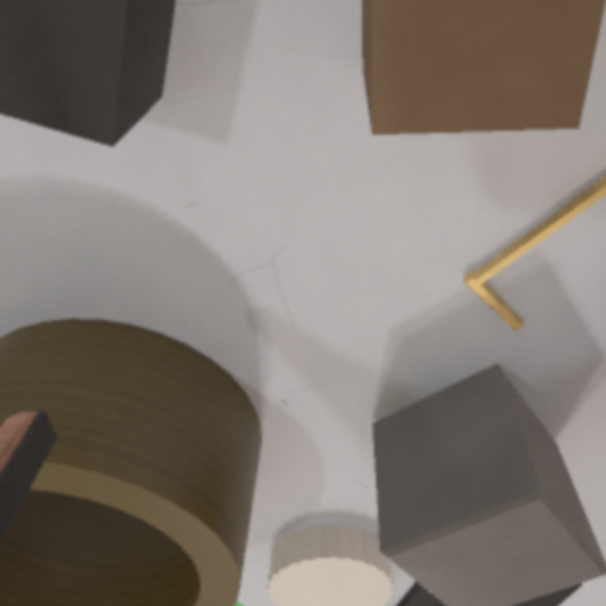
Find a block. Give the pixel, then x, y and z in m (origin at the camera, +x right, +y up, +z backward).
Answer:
[34,2], at (-0.040, 0.046, -0.083)

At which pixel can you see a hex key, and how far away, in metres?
(563, 217), 0.128 metres

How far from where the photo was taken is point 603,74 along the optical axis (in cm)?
11.1

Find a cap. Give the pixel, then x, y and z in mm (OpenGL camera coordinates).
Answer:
(330, 573), at (12, -104, -215)

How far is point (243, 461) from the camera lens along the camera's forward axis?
0.162 metres

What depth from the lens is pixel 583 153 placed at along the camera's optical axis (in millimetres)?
122

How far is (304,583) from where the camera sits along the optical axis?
22.0 centimetres

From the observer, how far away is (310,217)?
13.7 cm

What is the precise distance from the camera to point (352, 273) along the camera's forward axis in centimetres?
14.7

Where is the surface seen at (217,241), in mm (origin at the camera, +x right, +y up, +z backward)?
(-22, 17, -143)

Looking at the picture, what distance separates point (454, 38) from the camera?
0.071m

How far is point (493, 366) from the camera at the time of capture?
16.1 centimetres
